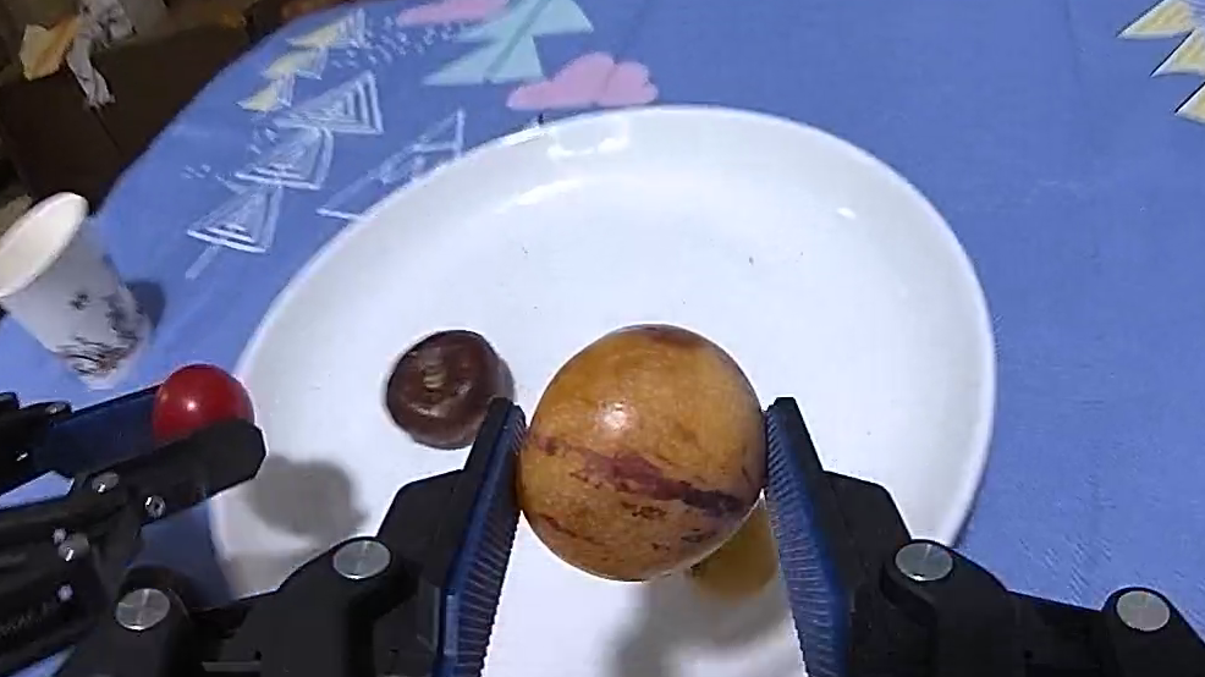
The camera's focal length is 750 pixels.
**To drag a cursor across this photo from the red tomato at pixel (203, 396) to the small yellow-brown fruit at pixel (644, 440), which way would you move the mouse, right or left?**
Right

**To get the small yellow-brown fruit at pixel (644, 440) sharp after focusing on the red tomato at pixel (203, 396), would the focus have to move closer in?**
Yes

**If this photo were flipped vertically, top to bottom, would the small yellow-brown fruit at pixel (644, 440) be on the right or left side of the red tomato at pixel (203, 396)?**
Right

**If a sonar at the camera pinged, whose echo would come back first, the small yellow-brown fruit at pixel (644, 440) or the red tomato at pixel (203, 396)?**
The small yellow-brown fruit

